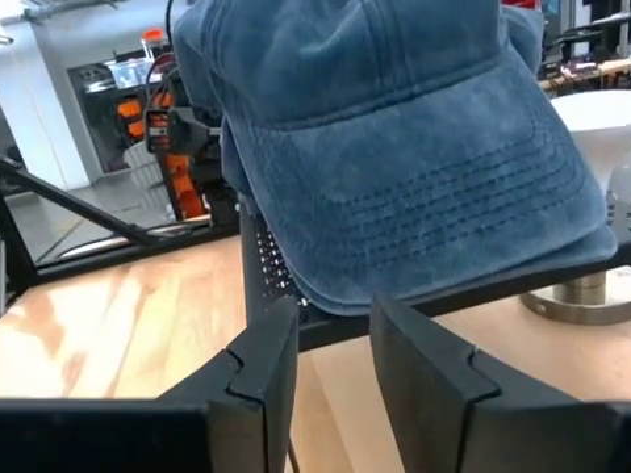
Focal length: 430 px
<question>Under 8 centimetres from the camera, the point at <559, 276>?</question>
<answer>No</answer>
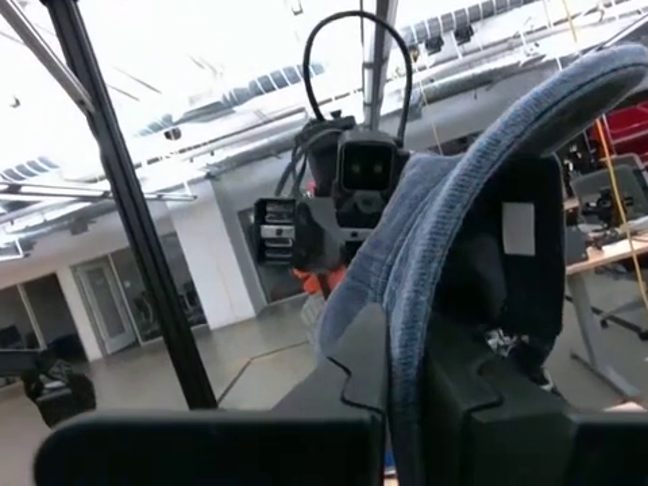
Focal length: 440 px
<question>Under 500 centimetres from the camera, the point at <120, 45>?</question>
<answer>Yes</answer>
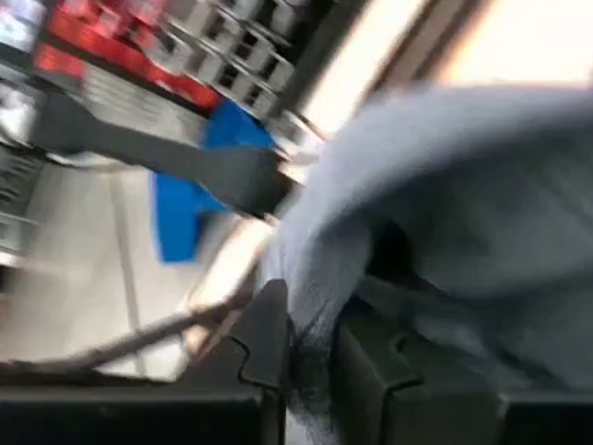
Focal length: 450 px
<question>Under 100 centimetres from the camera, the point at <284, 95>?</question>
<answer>No</answer>
